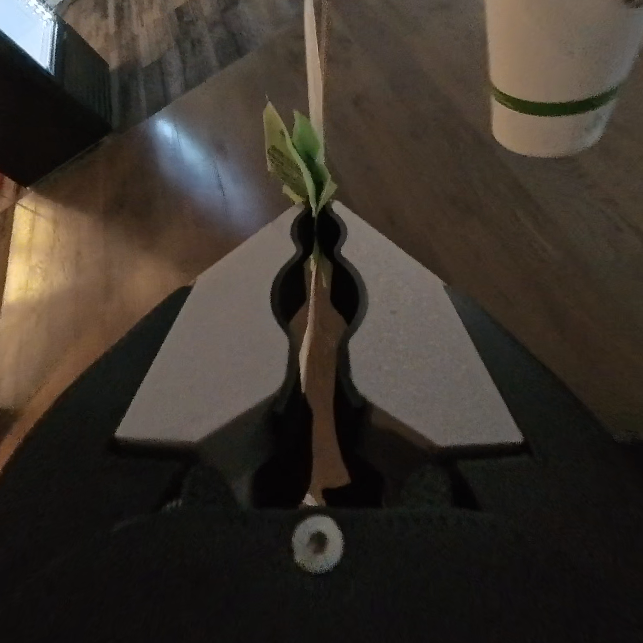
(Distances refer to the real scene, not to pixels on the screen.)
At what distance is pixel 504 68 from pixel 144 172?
2209 millimetres

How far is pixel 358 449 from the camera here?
0.260 ft

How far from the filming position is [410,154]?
1.47 metres

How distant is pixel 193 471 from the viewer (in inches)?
2.57

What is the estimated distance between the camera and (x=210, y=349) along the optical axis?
0.266ft

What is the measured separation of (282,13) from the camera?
2053 mm

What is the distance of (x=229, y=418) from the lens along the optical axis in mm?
71

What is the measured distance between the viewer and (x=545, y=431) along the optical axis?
70 mm

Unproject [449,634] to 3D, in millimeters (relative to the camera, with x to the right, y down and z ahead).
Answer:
(13, 30, 49)

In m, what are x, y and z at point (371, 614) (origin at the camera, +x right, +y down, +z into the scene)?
(0.005, 0.029, 0.050)

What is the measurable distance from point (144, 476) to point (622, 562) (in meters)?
0.06

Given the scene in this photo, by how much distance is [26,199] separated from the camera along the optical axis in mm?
2412

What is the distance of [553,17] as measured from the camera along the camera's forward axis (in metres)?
0.15

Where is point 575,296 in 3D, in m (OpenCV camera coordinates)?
(0.675, -0.081, 1.141)
